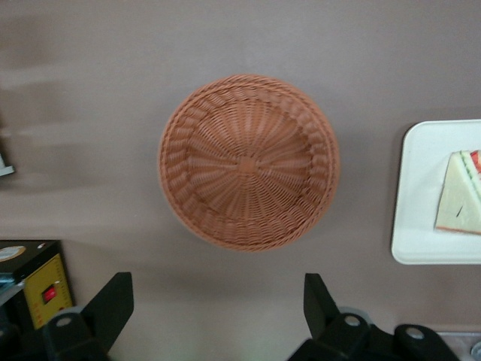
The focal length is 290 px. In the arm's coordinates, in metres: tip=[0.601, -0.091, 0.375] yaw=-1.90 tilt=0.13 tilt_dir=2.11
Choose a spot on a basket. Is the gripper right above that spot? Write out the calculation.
Basket: at (248, 162)
Going straight down, the gripper lands at: (250, 161)
Offset right in the image ≈ -0.005 m
Offset up in the image ≈ -0.002 m
Image right, in the arm's axes = (cos(yaw), sin(yaw)) = (cos(-1.90), sin(-1.90)) = (-0.323, -0.946)
Image up, in the arm's axes = (-sin(yaw), cos(yaw)) = (0.946, -0.323)
Move = offset right × image right + offset up × image up = -0.005 × (-0.323, -0.946) + (-0.002) × (0.946, -0.323) = (0.000, 0.005) m
Target = tip + move = (0.601, -0.091) + (0.000, 0.005) = (0.601, -0.086) m
Length of the move = √(0.000² + 0.005²) = 0.005 m
Lined up (within 0.02 m)? 0.005 < 0.02, so yes
